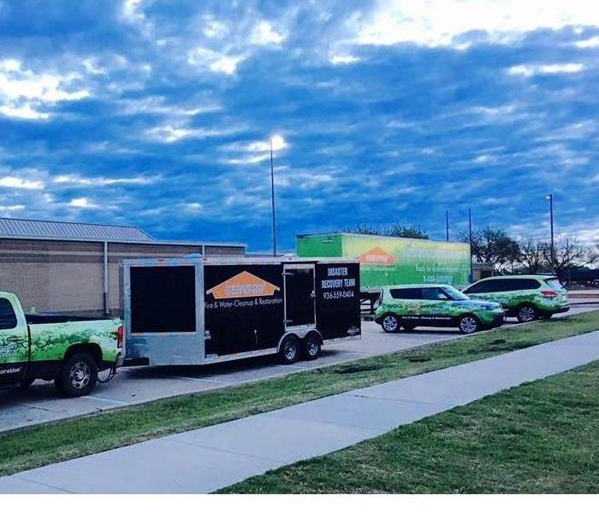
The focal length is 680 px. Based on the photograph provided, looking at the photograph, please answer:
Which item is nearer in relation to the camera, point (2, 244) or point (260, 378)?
point (260, 378)

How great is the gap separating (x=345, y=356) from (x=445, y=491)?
1099 cm

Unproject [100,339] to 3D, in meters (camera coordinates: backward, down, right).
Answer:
(-11.59, 1.40, -3.38)

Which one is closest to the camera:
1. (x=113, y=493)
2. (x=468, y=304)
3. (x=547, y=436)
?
(x=113, y=493)

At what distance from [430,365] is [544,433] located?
5.67 metres

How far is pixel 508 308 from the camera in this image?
82.4ft

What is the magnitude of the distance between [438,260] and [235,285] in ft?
79.7

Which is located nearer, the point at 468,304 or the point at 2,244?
the point at 468,304

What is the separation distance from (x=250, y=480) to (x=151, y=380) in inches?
324

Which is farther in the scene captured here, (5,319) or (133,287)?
(133,287)

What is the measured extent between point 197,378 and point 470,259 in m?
29.9

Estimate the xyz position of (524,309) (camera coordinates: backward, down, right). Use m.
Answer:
(-24.95, 1.95, 8.20)

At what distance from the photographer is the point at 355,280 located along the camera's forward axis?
1731cm

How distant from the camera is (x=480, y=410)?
838 centimetres

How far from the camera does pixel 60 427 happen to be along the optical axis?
891 centimetres

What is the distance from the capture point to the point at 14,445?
7.93 m

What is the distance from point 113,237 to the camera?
5709 cm

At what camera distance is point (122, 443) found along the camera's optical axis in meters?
7.01

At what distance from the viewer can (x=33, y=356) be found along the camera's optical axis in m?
10.6

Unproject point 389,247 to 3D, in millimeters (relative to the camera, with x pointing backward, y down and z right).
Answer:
(-32344, -425, 4274)

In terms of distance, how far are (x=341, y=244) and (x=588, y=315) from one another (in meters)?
10.1

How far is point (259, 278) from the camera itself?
14.7m

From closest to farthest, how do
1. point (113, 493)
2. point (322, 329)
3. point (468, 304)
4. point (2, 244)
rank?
point (113, 493) < point (322, 329) < point (468, 304) < point (2, 244)
